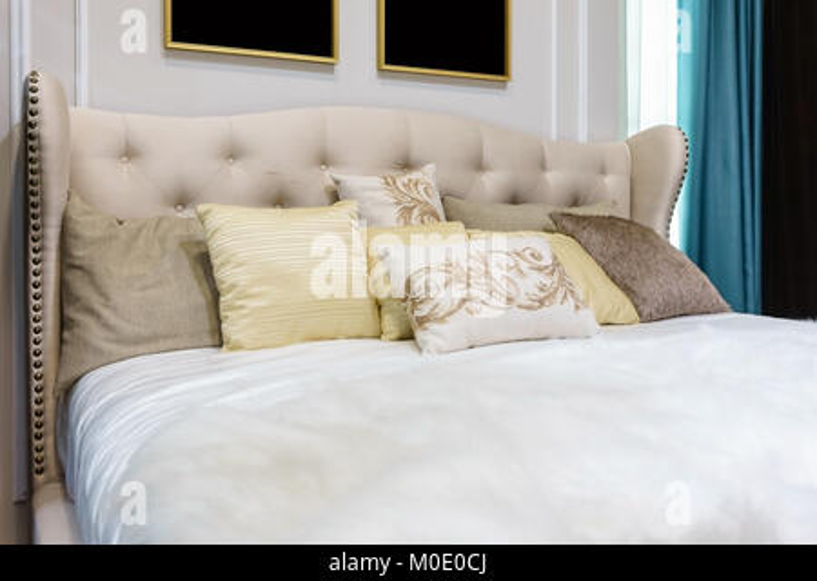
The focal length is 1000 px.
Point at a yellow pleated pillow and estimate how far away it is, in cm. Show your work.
Location: (289, 275)
Endpoints: (207, 246), (376, 304)
Apparent span = sqrt((376 - 207)^2 + (304 - 246)^2) = 179 px
Physical span ≈ 47.5 cm
Depth = focal length * physical span / apparent span = 1000 * 47.5 / 179 = 265.4 cm
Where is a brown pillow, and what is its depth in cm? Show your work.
Location: (131, 289)
Endpoints: (62, 329), (206, 247)
Apparent span = sqrt((206 - 62)^2 + (329 - 247)^2) = 166 px
Physical span ≈ 44.4 cm
Depth = focal length * physical span / apparent span = 1000 * 44.4 / 166 = 267.5 cm
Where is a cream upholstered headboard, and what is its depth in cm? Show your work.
Location: (295, 177)
Endpoints: (33, 215), (681, 133)
Apparent span = sqrt((681 - 33)^2 + (215 - 133)^2) = 653 px
Physical span ≈ 209.6 cm
Depth = focal length * physical span / apparent span = 1000 * 209.6 / 653 = 321.0 cm
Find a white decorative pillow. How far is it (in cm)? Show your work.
Location: (494, 296)
Endpoints: (407, 300), (578, 293)
Apparent span = sqrt((578 - 407)^2 + (300 - 293)^2) = 171 px
Physical span ≈ 44.5 cm
Depth = focal length * physical span / apparent span = 1000 * 44.5 / 171 = 260.2 cm
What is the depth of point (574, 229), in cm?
323.4
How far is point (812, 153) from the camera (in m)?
4.134
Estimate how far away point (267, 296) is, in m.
2.623
